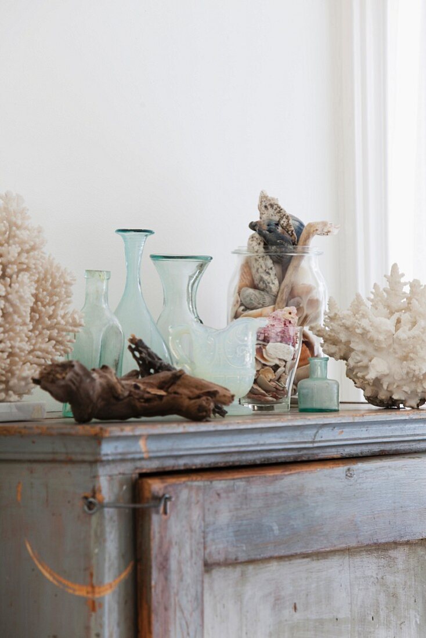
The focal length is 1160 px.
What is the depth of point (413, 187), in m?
2.05
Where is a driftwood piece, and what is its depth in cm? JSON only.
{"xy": [132, 390], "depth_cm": 123.5}
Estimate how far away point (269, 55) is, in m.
1.92
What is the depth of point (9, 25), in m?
1.56
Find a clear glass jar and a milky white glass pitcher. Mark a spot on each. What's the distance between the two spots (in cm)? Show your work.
Clear glass jar: at (273, 294), depth ≈ 161.4 cm
Milky white glass pitcher: at (218, 352), depth ≈ 139.2 cm
Difference across the image ≈ 10.7 cm
Depth difference = 161.4 - 139.2 = 22.2 cm
Straight-line distance = sqrt(difference across the image^2 + depth difference^2) = sqrt(10.7^2 + 22.2^2) = 24.6 cm
